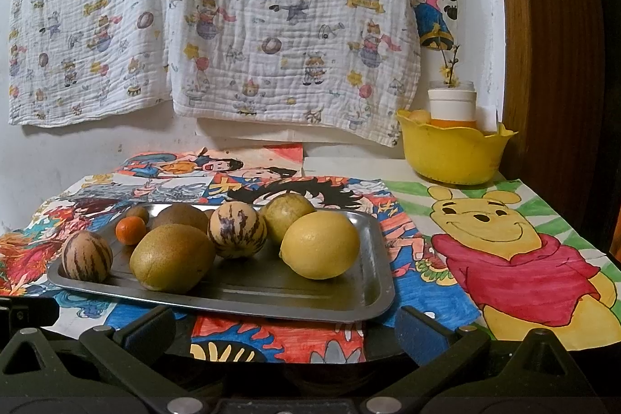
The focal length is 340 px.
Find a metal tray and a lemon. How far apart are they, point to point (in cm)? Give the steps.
Metal tray: pixel (259, 285), depth ≈ 27.0 cm
Lemon: pixel (320, 246), depth ≈ 25.4 cm
Offset across the image ≈ 5.7 cm
Depth offset = 27.0 − 25.4 = 1.6 cm
Distance = √(offset across the image² + depth offset²) = √(5.7² + 1.6²) = 5.9 cm
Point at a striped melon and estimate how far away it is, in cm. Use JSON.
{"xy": [85, 253], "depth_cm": 25.0}
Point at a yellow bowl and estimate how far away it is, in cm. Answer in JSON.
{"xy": [443, 154], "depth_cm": 45.9}
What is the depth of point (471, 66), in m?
0.551
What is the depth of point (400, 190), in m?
0.479
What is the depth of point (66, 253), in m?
0.247
